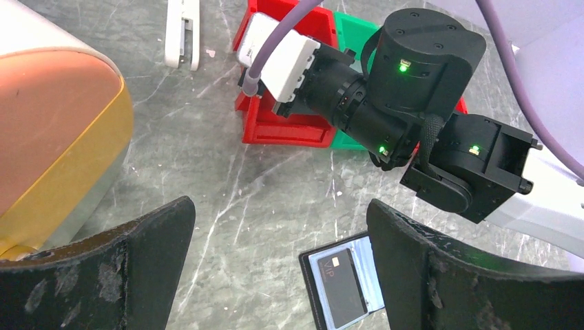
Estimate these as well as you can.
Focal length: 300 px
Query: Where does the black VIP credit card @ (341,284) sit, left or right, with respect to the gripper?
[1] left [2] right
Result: 2
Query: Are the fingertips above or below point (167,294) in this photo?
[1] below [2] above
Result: 2
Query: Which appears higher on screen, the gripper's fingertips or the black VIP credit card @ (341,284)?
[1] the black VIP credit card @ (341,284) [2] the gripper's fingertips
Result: 2
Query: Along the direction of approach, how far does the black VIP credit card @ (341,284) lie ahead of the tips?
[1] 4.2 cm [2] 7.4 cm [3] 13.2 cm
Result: 1
